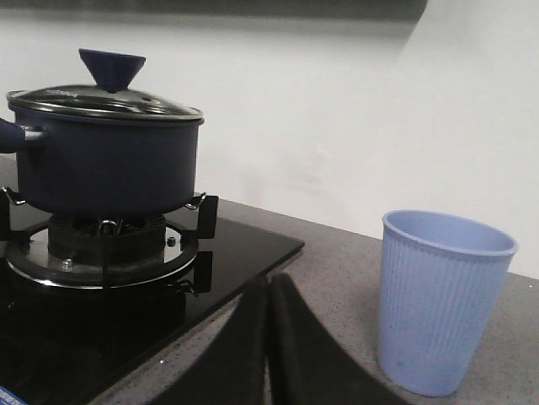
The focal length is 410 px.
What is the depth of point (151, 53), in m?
0.701
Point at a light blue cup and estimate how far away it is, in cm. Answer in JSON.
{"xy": [446, 261], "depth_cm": 23.7}
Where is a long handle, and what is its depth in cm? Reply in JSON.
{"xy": [18, 137], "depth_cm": 31.0}
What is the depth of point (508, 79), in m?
0.483
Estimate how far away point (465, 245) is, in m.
0.300
